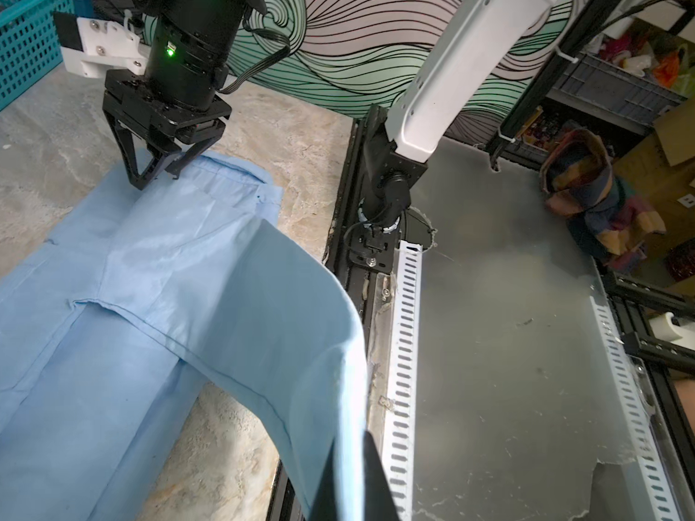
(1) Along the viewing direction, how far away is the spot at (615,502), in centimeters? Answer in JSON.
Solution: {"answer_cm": 38.9}
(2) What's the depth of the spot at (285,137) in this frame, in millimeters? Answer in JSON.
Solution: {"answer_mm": 574}
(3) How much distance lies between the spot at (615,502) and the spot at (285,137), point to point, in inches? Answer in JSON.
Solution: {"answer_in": 27.7}
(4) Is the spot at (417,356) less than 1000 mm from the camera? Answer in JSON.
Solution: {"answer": true}
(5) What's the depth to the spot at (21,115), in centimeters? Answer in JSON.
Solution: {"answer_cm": 45.4}
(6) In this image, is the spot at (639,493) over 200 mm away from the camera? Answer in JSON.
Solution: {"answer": true}
